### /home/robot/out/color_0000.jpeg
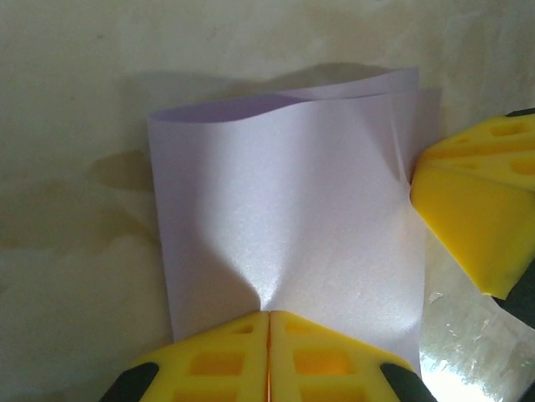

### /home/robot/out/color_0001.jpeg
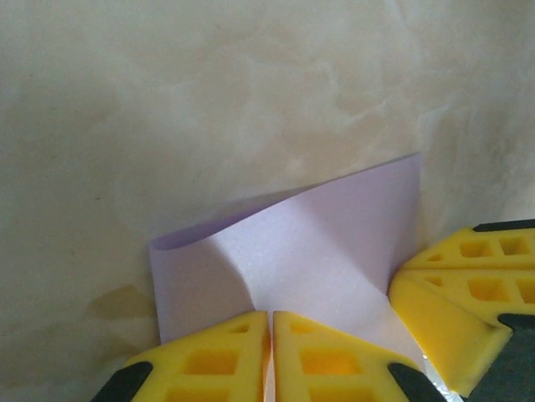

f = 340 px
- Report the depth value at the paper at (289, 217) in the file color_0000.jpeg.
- 8.6 centimetres
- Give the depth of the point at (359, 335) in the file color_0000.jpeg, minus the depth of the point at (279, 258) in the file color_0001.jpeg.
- 2.8 centimetres
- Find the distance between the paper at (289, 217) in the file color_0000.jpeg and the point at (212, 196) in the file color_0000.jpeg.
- 2.3 centimetres
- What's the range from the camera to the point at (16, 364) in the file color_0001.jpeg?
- 6.0 centimetres
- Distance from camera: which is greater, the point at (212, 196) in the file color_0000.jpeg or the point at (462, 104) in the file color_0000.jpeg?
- the point at (462, 104) in the file color_0000.jpeg
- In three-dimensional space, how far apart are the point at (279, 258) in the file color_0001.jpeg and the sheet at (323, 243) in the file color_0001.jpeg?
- 1.6 centimetres
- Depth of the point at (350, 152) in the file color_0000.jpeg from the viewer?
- 9.3 centimetres
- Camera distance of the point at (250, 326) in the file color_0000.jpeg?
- 8.0 centimetres
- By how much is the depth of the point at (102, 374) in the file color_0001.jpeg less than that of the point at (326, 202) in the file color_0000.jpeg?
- 2.3 centimetres
